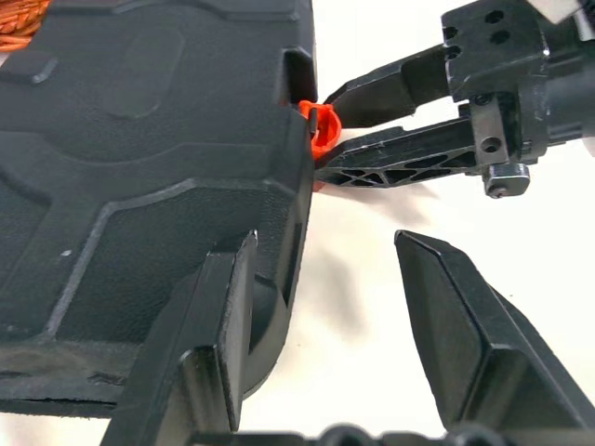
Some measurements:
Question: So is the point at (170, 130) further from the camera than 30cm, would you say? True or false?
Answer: false

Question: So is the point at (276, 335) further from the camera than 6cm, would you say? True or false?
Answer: true

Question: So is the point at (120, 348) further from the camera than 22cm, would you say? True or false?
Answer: false

